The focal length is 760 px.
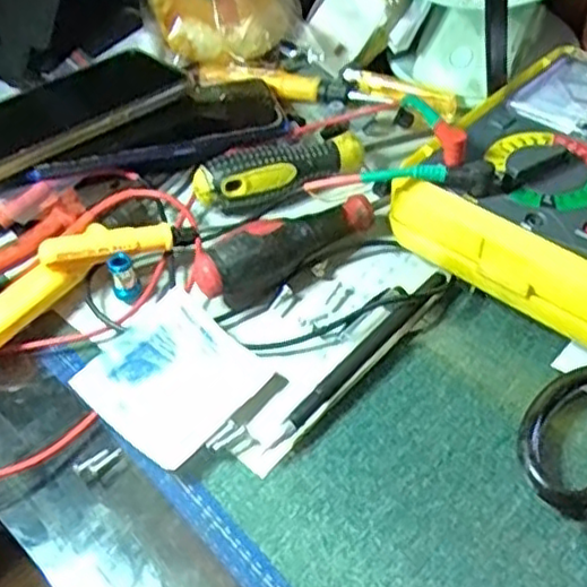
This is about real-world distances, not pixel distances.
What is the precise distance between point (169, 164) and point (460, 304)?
0.642 ft

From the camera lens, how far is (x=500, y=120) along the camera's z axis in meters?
0.406

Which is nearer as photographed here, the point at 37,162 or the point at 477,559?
the point at 477,559

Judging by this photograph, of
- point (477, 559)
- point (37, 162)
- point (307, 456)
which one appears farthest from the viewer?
point (37, 162)

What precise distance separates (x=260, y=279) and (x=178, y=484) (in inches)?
4.36

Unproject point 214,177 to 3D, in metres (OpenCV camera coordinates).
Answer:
(-0.045, -0.066, 0.431)

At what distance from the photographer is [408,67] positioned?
51.8 centimetres

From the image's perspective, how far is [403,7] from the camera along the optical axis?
18.57 inches

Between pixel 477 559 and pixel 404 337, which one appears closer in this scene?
pixel 477 559

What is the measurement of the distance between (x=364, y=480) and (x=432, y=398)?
0.056 meters

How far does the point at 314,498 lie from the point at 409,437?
0.174 feet

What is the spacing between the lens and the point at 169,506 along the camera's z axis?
332 mm

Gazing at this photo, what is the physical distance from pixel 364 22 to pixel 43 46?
210mm

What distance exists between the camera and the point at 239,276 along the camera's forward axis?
1.264ft

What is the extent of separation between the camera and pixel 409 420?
35.9 cm

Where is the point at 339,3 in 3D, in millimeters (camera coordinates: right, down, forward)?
(29, -182, 474)

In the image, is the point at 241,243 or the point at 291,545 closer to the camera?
the point at 291,545

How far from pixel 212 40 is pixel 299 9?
2.52 inches

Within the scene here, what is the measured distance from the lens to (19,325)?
0.385 metres

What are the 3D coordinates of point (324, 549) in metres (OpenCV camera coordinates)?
(0.013, 0.106, 0.320)

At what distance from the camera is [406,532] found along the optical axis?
0.322 meters

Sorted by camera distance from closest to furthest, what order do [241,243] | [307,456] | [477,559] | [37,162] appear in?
[477,559] < [307,456] < [241,243] < [37,162]

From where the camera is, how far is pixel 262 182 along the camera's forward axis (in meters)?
0.436
